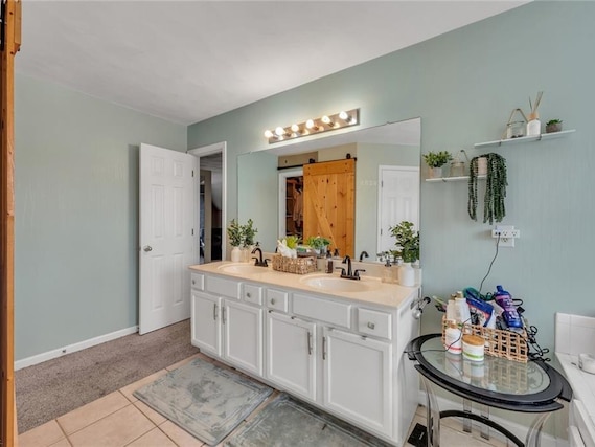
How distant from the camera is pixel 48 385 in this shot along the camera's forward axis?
2185mm

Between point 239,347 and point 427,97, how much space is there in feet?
7.58

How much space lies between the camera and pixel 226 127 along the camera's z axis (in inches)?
127

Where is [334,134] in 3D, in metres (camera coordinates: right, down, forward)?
(0.31, -0.75, 2.37)

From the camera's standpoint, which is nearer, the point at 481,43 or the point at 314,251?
the point at 481,43

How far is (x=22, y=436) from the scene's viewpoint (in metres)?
1.68

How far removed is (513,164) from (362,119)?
3.51ft

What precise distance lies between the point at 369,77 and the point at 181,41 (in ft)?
4.55

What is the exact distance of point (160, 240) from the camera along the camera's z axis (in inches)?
127

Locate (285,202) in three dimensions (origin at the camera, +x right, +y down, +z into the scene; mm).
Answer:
(-110, -202, 2698)

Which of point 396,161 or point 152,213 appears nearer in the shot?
point 396,161

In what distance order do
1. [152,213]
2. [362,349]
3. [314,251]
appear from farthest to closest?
[152,213] → [314,251] → [362,349]

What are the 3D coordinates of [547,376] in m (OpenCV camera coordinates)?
(1.17, 0.72, 1.30)

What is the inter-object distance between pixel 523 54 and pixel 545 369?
5.61ft

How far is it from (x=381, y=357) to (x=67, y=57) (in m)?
3.04

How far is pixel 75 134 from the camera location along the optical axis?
272 cm

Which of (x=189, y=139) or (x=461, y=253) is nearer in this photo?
(x=461, y=253)

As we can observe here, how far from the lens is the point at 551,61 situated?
1.53 meters

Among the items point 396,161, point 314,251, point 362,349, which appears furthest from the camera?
point 314,251

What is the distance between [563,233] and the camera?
1.51m

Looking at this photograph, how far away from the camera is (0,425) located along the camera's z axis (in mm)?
1004

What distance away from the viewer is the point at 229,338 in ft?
7.54

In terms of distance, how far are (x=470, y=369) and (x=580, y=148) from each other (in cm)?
129
